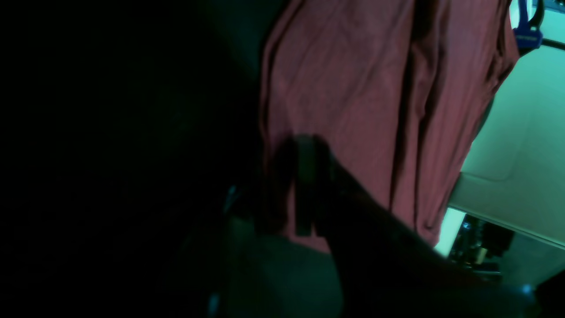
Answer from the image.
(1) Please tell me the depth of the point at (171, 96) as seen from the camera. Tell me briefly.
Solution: The z-distance from the camera to the point at (171, 96) is 7.2cm.
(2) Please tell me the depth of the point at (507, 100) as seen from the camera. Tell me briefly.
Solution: The z-distance from the camera to the point at (507, 100) is 71.7cm.
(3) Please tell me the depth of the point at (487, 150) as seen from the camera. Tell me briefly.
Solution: The z-distance from the camera to the point at (487, 150) is 70.1cm.
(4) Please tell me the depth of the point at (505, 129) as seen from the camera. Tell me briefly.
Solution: The z-distance from the camera to the point at (505, 129) is 69.3cm.
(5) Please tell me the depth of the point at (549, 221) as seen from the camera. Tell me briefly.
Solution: The z-distance from the camera to the point at (549, 221) is 57.2cm.
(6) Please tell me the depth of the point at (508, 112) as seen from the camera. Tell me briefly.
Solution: The z-distance from the camera to the point at (508, 112) is 70.6cm.
